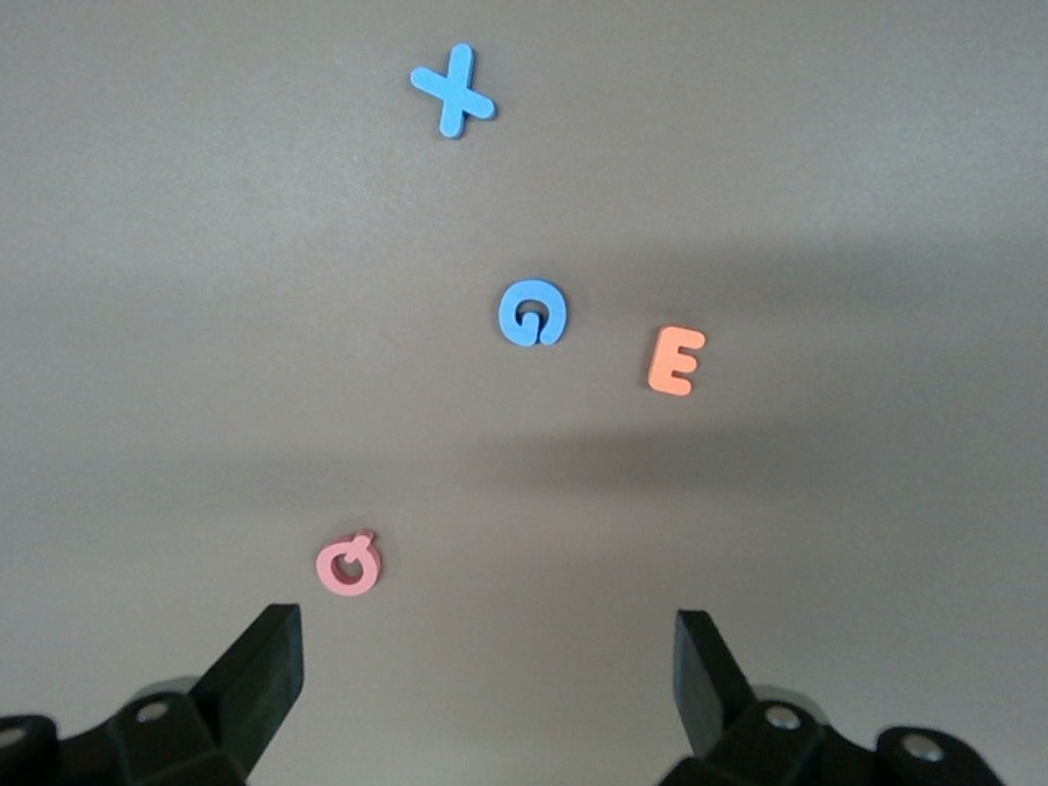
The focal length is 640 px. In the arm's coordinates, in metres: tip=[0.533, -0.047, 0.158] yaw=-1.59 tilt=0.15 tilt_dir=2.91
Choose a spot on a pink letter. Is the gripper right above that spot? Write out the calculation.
Pink letter: pixel (347, 564)
Going straight down, the gripper lands at: (518, 447)
Error right in the image ≈ -0.095 m
Error up in the image ≈ -0.065 m
Image right, in the arm's axes = (cos(yaw), sin(yaw)) = (cos(-1.59), sin(-1.59)) = (-0.019, -1.000)
Image up, in the arm's axes = (-sin(yaw), cos(yaw)) = (1.000, -0.019)
Move = error right × image right + error up × image up = -0.095 × (-0.019, -1.000) + (-0.065) × (1.000, -0.019) = (-0.063, 0.096) m
New position = tip + move = (0.533, -0.047) + (-0.063, 0.096) = (0.470, 0.049) m
Distance to move = √((-0.063)² + 0.096²) = 0.115 m
Lined up (within 0.02 m)? 0.115 ≥ 0.02, so no
